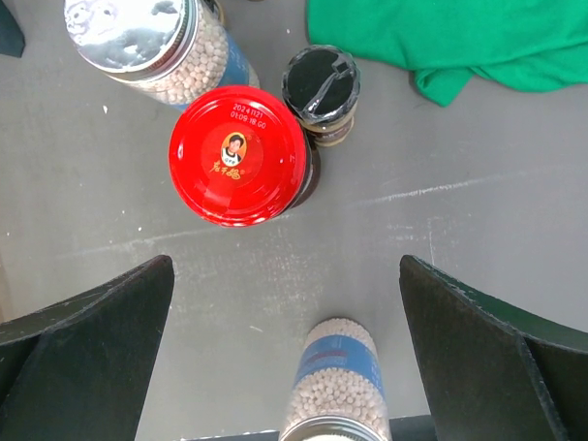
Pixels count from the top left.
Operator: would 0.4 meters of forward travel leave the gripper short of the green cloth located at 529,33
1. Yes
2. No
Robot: 2
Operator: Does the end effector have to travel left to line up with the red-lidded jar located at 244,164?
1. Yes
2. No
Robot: 1
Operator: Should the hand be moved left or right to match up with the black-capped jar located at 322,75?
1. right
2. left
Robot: 1
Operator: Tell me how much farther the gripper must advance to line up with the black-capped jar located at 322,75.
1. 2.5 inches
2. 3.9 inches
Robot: 2
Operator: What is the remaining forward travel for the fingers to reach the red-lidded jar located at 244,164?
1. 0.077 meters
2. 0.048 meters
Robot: 2
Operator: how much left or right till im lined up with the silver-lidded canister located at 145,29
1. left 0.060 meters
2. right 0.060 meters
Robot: 1
